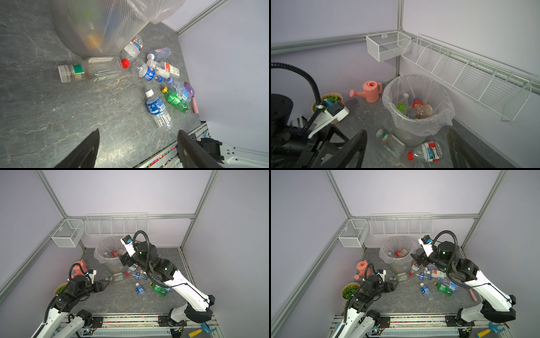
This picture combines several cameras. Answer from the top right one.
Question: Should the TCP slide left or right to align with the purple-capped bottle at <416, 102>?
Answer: Right.

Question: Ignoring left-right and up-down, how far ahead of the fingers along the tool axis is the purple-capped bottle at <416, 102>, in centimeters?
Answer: 35 cm.

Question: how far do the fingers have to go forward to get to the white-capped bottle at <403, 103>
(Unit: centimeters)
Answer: 36 cm.

